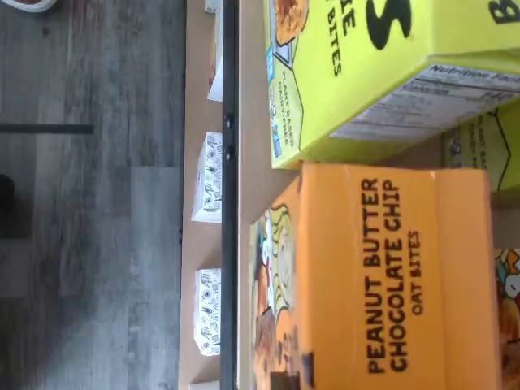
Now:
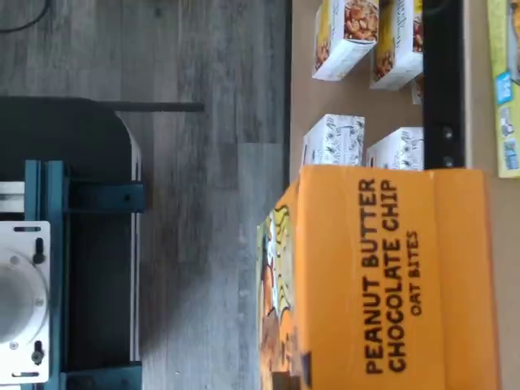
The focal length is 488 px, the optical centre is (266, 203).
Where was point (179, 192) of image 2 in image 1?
[62, 220]
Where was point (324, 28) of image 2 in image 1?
[213, 48]
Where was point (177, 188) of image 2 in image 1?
[61, 216]
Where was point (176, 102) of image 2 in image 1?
[62, 124]
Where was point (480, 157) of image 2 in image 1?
[252, 145]
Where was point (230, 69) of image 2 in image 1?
[123, 90]
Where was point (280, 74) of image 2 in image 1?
[178, 96]
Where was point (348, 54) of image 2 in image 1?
hidden
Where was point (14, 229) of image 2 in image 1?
out of view
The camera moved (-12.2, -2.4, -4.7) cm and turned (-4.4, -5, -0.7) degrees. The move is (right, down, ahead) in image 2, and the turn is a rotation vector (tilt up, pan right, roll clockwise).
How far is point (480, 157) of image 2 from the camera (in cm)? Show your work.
Match in image 1: (252, 145)
Lens distortion: small
With the camera's turn undone = (252, 145) rotated by (4.4, 5, 0.7) degrees = (296, 107)
Shift in x = 296 - 480 = -184 px
Pixels from centre = 296 - 266 = 30 px
Depth = (focal length * move right - pixels from centre * move ahead) / shift = (488 * (-12.2) - 30 * (-4.7)) / (-184) = (-5953.6 - (-141)) / (-184) = -5812.6 / (-184) = 31.6 cm
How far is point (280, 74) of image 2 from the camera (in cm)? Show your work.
Match in image 1: (178, 96)
Lens distortion: small
With the camera's turn undone = (178, 96) rotated by (4.4, 5, 0.7) degrees = (222, 57)
Shift in x = 222 - 280 = -58 px
Pixels from centre = 222 - 266 = -44 px
Depth = (focal length * move right - pixels from centre * move ahead) / shift = (488 * (-12.2) - (-44) * (-4.7)) / (-58) = (-5953.6 - 206.8) / (-58) = -6160.4 / (-58) = 106.2 cm
